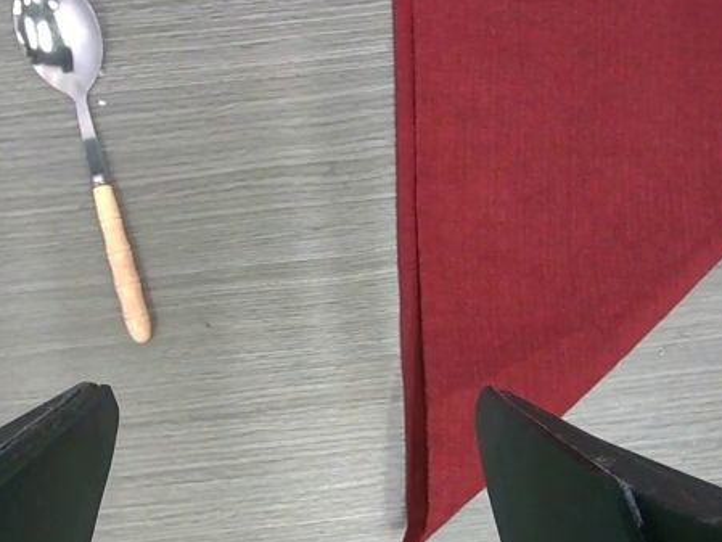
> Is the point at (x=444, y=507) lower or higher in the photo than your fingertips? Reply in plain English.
The point at (x=444, y=507) is lower in the photo.
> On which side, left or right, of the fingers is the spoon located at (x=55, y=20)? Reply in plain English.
From what I can see, left.
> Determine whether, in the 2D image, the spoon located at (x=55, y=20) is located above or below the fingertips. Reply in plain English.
The spoon located at (x=55, y=20) appears above the fingertips in the 2D image.
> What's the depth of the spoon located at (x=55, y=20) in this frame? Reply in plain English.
The spoon located at (x=55, y=20) sits about 27.4 cm away.
